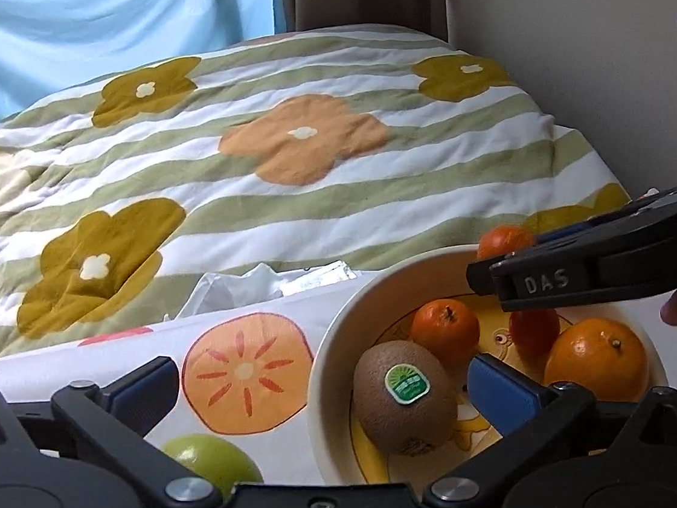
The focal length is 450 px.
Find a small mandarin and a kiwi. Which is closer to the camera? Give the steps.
Small mandarin: at (444, 328), depth ≈ 23.5 cm
Kiwi: at (403, 397), depth ≈ 19.8 cm
Compare the depths: 19.8 < 23.5
Closer: kiwi
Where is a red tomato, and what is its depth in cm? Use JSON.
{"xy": [532, 328], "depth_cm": 23.7}
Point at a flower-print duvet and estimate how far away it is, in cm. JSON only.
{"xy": [269, 153], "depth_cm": 73.7}
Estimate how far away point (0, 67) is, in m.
1.111
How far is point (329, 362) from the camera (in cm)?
22.9
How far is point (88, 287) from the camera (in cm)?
57.8
